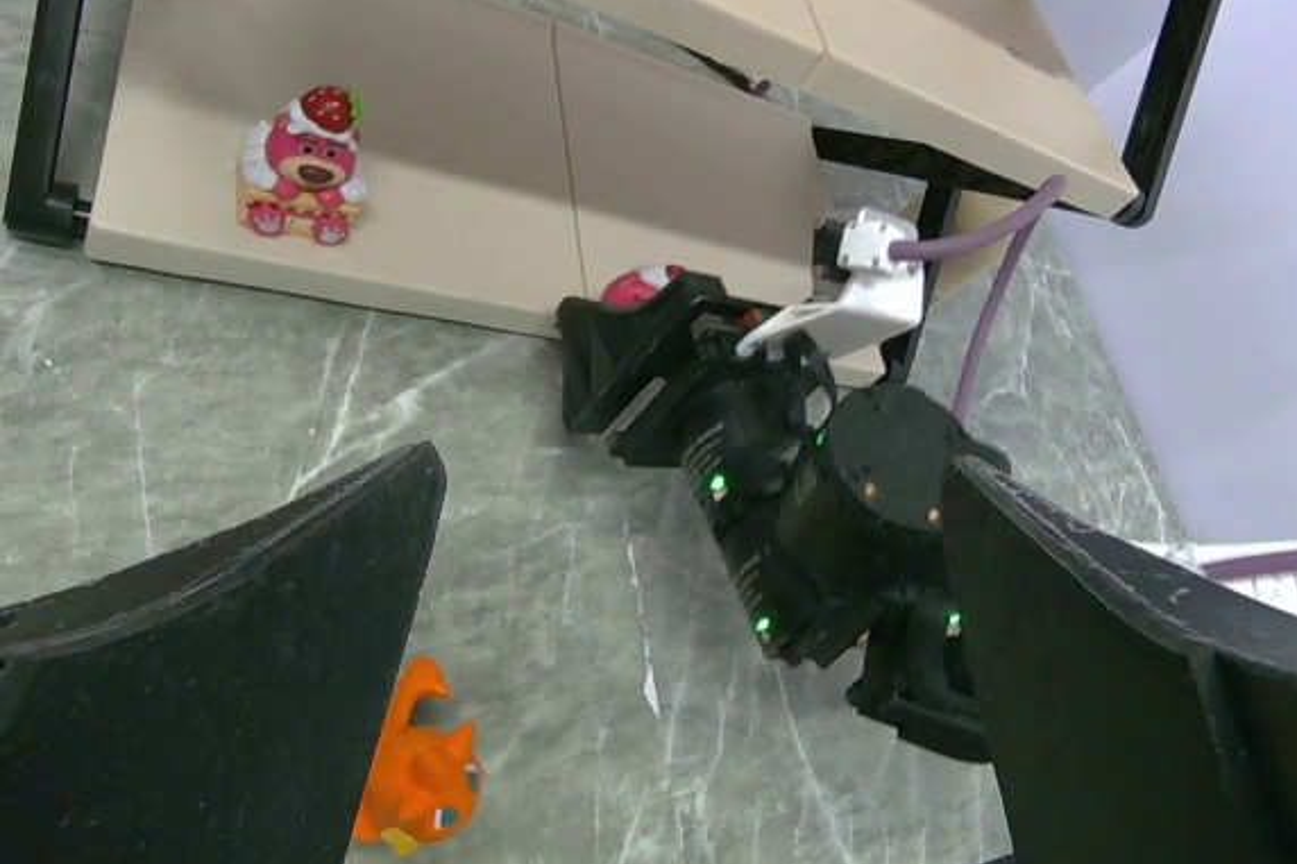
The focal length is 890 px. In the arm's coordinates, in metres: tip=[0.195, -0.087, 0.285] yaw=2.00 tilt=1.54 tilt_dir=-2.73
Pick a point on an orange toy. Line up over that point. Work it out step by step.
Orange toy: pixel (425, 781)
Spot straight below the gripper: (293, 770)
Error right in the image ~ 0.033 m
Error up in the image ~ -0.009 m
Image right, in the arm's axes = (cos(yaw), sin(yaw)) = (cos(2.00), sin(2.00)) = (-0.416, 0.909)
Image up, in the arm's axes = (-sin(yaw), cos(yaw)) = (-0.909, -0.416)
Move = error right * image right + error up * image up = 0.033 * (-0.416, 0.909) + (-0.009) * (-0.909, -0.416) = (-0.006, 0.034) m
Target = tip + move = (0.195, -0.087) + (-0.006, 0.034) = (0.189, -0.053) m
Distance to move = sqrt((-0.006)**2 + 0.034**2) = 0.035 m
Lined up before the move (within 0.02 m)? 0.035 >= 0.02, so no
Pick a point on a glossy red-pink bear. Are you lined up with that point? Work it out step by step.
Glossy red-pink bear: pixel (304, 150)
Spot straight below the gripper: (293, 770)
Error right in the image ~ -0.080 m
Error up in the image ~ 0.221 m
Image right, in the arm's axes = (cos(yaw), sin(yaw)) = (cos(2.00), sin(2.00)) = (-0.416, 0.909)
Image up, in the arm's axes = (-sin(yaw), cos(yaw)) = (-0.909, -0.416)
Move = error right * image right + error up * image up = -0.080 * (-0.416, 0.909) + 0.221 * (-0.909, -0.416) = (-0.168, -0.165) m
Target = tip + move = (0.195, -0.087) + (-0.168, -0.165) = (0.027, -0.252) m
Distance to move = sqrt((-0.168)**2 + (-0.165)**2) = 0.235 m
Lined up (within 0.02 m)? 0.235 >= 0.02, so no
